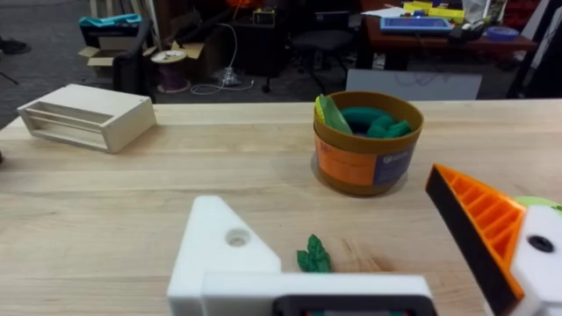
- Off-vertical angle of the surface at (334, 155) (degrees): 5
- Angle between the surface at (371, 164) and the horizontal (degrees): 84
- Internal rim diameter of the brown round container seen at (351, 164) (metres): 0.131
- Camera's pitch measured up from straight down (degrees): 55
